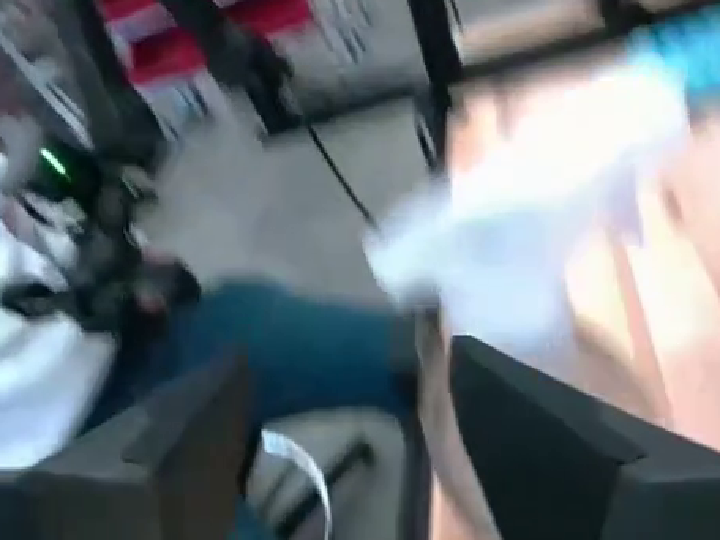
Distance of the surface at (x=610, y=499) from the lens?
0.063m.
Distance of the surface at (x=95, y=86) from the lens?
0.466m.
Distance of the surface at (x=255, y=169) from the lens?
2.725m.
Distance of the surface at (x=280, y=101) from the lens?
0.784m.
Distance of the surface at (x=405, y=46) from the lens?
0.747m.
